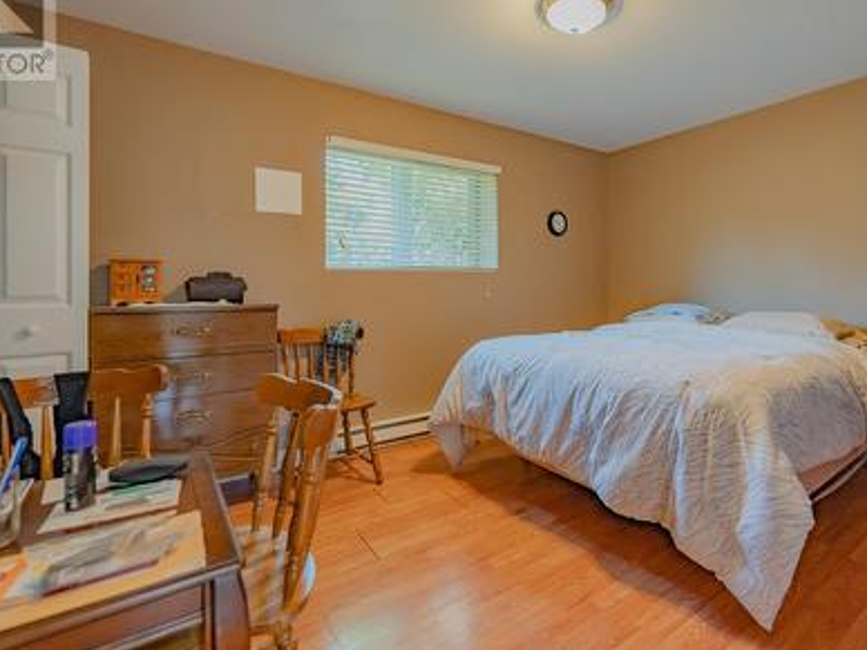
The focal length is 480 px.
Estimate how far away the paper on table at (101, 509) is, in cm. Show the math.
Edge pixels: (43, 521), (181, 491)
Actual size ~ 28.3 cm
Size in the image = sqrt((181 - 43)**2 + (521 - 491)**2) = 141 px
Distance = focal length * actual size / size in the image = 480 * 28.3 / 141 = 96.3 cm
